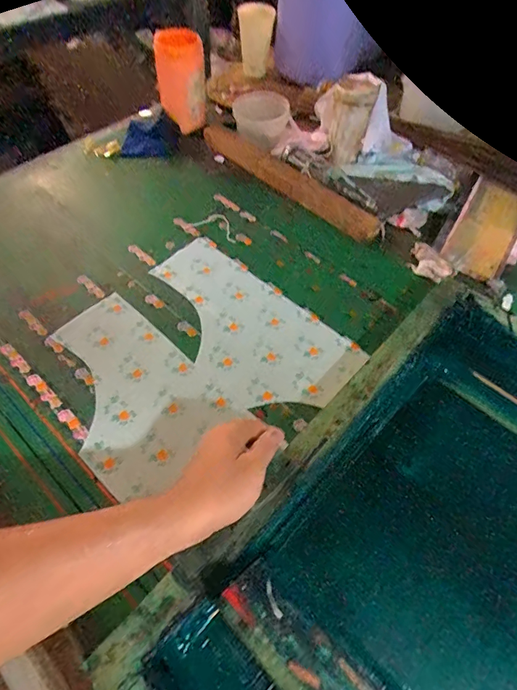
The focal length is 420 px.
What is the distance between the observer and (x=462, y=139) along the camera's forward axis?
0.83 meters

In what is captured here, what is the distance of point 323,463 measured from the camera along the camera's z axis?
0.50m

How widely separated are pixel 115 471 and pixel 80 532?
0.18 meters

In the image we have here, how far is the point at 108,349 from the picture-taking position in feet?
2.02

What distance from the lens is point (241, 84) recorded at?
3.509 ft

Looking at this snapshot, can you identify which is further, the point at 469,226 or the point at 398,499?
the point at 469,226

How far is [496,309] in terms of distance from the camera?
2.036 ft

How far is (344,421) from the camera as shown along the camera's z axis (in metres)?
0.51

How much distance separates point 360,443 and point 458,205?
521 mm

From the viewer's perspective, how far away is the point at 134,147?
0.89m

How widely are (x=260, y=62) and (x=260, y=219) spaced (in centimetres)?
62.4

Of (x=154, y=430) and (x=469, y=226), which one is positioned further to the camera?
(x=469, y=226)

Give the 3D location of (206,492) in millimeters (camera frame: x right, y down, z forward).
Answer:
(-46, 133, 377)

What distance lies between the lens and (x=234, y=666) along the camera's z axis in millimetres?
371

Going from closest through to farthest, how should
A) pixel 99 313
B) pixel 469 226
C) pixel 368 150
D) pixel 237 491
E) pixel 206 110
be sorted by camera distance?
pixel 237 491, pixel 99 313, pixel 469 226, pixel 368 150, pixel 206 110

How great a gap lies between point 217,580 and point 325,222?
0.62 m

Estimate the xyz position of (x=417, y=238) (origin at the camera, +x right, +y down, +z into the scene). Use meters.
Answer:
(0.289, -0.193, 0.760)

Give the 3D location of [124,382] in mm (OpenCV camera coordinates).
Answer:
(-185, 51, 578)

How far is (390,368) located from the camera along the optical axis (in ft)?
1.83

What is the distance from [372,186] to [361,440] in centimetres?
51.9

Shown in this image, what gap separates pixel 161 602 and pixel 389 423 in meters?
0.34

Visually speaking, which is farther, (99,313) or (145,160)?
(145,160)

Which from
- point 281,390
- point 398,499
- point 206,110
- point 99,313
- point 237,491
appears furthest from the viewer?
point 206,110
